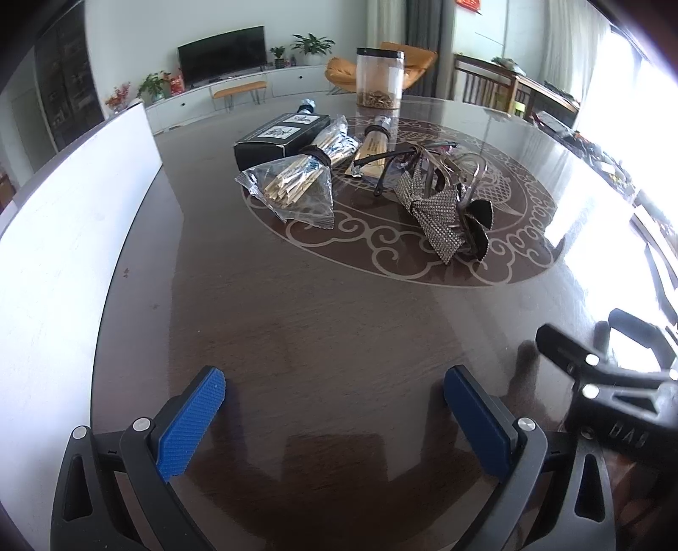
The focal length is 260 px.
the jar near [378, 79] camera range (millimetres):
339
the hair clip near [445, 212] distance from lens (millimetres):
144
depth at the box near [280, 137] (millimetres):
202
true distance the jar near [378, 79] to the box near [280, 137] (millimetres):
303
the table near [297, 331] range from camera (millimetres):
132
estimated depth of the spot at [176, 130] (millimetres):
373
